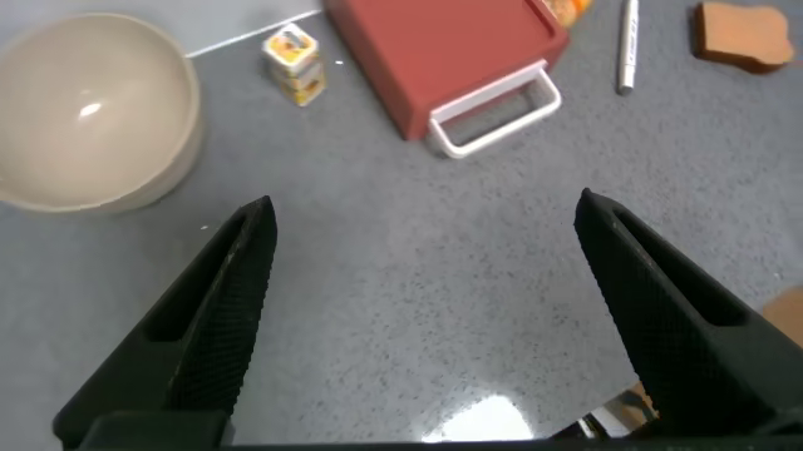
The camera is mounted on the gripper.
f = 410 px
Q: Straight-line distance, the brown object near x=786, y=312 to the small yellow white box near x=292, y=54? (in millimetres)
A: ~633 mm
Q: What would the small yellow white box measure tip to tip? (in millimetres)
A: ~80 mm
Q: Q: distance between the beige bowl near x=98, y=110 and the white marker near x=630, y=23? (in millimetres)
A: ~646 mm
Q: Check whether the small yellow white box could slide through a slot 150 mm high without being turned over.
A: yep
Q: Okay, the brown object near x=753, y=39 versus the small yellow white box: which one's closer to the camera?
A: the small yellow white box
